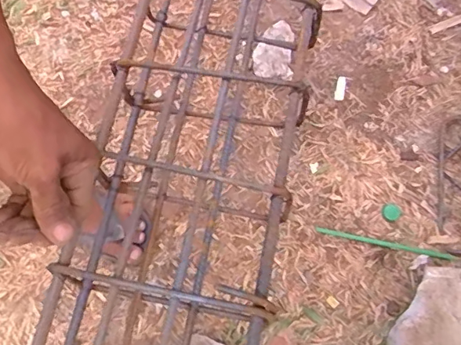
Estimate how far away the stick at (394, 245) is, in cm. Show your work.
Endpoints: (315, 229), (456, 258)
Actual span ≈ 24.7 cm
Span in pixels = √((456 − 315)² + (258 − 229)²) = 144 px
Focal length ≈ 480 px
Distance = focal length × actual span / span in pixels = 480 × 24.7 / 144 = 82.3 cm
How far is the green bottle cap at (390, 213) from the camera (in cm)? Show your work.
Endpoints: (381, 212), (401, 212)
Actual span ≈ 3.5 cm
Span in pixels = 401 − 381 = 20 px
Distance = focal length × actual span / span in pixels = 480 × 3.5 / 20 = 84.0 cm
